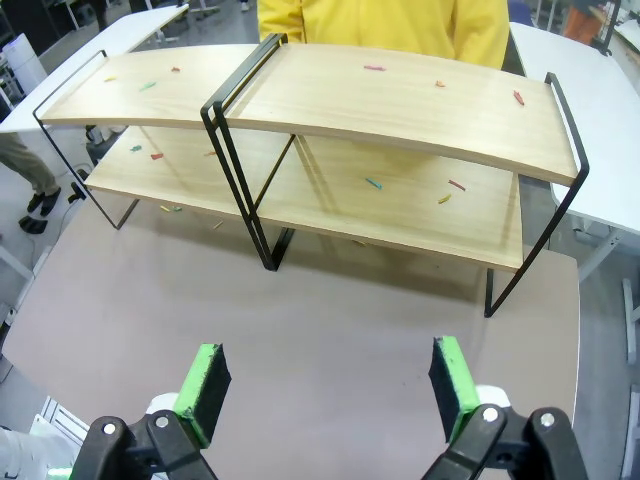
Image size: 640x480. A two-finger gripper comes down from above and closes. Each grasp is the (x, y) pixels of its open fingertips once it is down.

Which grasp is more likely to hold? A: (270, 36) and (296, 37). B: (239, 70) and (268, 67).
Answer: B

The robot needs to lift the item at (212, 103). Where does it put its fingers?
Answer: [[233, 68], [262, 87]]

